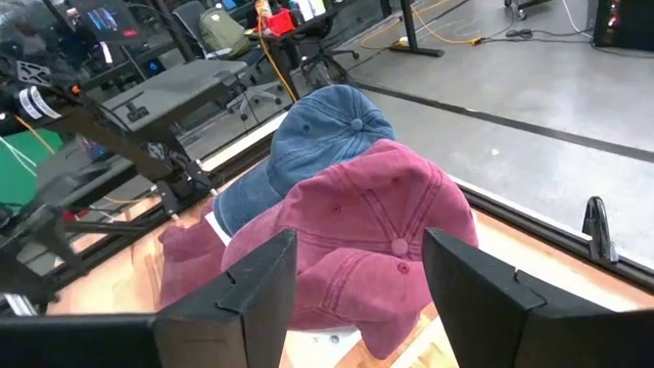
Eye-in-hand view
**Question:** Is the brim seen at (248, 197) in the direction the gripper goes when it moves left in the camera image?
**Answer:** Yes

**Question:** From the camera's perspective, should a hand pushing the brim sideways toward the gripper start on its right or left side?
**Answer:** Left

